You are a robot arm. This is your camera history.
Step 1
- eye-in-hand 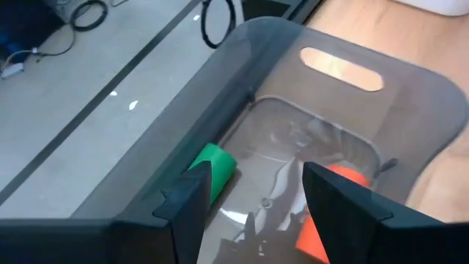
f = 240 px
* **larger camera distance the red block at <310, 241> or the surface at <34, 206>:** the surface at <34, 206>
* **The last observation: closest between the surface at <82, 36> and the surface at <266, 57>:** the surface at <266, 57>
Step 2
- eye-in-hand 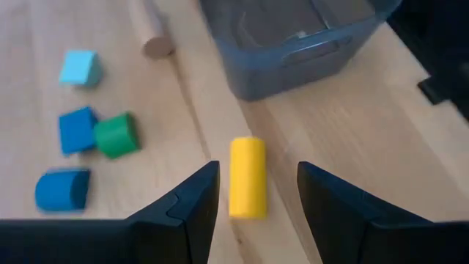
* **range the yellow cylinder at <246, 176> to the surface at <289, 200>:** 47 mm
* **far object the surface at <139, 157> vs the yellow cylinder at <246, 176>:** the surface at <139, 157>
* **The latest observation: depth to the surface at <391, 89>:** 231 mm
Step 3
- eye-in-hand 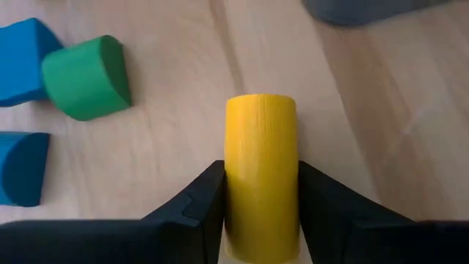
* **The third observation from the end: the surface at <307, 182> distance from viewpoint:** 102 mm
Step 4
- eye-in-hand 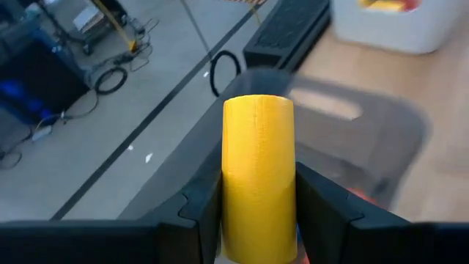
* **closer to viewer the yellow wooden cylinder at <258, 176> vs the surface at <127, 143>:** the yellow wooden cylinder at <258, 176>
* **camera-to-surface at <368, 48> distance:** 296 mm
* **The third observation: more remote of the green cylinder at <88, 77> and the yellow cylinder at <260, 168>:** the green cylinder
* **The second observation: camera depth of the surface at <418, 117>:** 219 mm
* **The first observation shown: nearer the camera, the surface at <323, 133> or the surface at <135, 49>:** the surface at <323, 133>
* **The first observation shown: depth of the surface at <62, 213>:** 1152 mm
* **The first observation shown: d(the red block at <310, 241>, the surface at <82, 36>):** 2132 mm
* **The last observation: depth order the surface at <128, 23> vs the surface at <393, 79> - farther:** the surface at <128, 23>
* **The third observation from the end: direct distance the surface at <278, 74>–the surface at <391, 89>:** 123 mm
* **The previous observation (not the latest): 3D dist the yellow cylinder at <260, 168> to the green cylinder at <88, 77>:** 86 mm
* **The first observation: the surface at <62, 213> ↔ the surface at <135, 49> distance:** 1054 mm
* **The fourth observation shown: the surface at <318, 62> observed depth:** 304 mm
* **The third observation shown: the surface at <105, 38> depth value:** 112 mm
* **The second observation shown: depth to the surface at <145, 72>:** 250 mm
